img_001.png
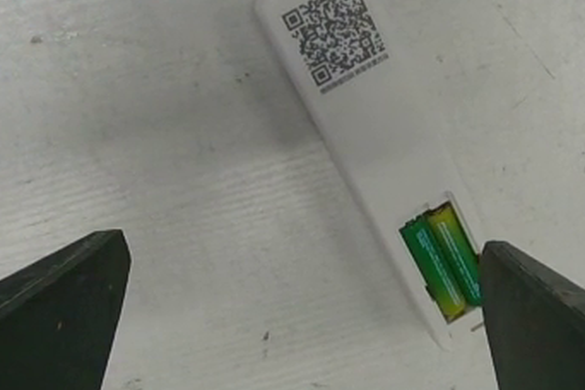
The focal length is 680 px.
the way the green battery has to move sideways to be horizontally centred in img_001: left.
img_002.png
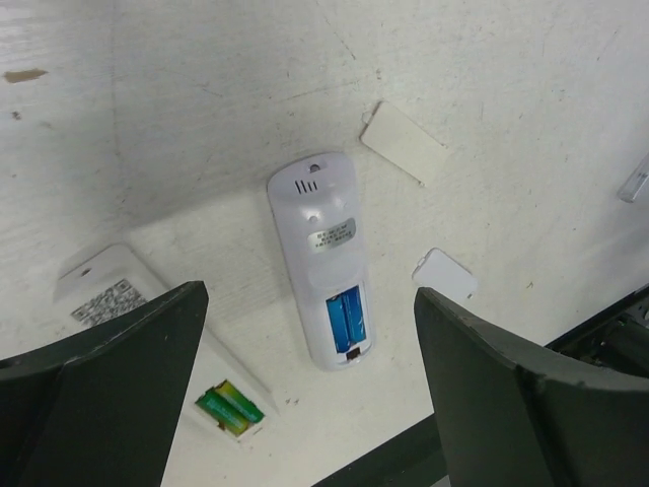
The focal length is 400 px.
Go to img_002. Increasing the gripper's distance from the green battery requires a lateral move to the right.
